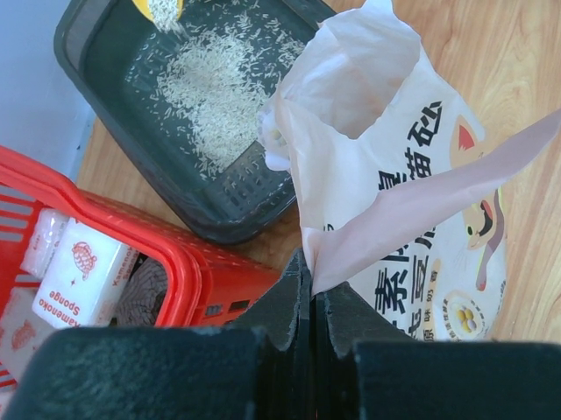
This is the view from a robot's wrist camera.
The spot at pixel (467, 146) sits twenty-four centimetres from the camera.
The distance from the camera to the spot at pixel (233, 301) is twenty-seven centimetres.
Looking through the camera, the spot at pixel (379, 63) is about eighteen centimetres away.
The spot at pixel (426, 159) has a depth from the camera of twenty centimetres.
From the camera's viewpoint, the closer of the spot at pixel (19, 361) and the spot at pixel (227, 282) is the spot at pixel (227, 282).
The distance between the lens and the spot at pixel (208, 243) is thirty-nine centimetres.
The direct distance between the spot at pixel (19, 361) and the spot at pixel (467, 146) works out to forty-four centimetres.
